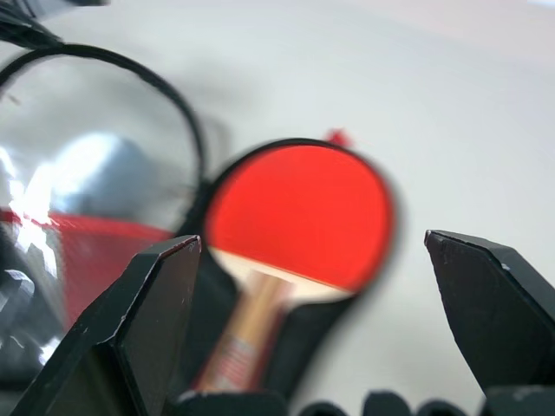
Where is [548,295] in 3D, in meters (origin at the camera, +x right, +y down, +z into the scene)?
(0.053, 0.017, 0.065)

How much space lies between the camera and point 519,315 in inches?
2.61

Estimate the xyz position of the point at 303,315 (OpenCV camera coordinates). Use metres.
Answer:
(0.022, 0.076, 0.242)

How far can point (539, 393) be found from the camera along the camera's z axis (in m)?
0.050

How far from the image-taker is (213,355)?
0.229 metres

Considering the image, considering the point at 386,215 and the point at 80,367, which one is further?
the point at 386,215

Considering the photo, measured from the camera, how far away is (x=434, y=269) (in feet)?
0.328

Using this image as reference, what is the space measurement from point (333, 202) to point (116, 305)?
249mm

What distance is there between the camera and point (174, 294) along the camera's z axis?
82 mm

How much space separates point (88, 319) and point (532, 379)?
83mm

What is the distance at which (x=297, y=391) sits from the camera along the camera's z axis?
22.3cm

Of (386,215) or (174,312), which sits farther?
(386,215)

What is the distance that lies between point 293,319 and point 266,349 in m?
0.028

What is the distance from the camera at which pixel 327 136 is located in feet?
1.169

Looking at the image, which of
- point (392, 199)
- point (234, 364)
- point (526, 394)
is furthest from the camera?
point (392, 199)

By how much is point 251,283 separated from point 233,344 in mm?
46

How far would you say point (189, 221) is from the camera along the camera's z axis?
295mm

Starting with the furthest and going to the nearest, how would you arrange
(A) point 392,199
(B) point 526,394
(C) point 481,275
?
(A) point 392,199 → (C) point 481,275 → (B) point 526,394

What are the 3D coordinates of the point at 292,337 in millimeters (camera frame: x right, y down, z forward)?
(14, 88, 233)

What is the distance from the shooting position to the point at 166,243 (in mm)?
91

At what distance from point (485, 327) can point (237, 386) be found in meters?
0.177

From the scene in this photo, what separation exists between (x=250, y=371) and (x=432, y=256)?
0.162 m

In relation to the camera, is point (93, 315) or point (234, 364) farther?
point (234, 364)
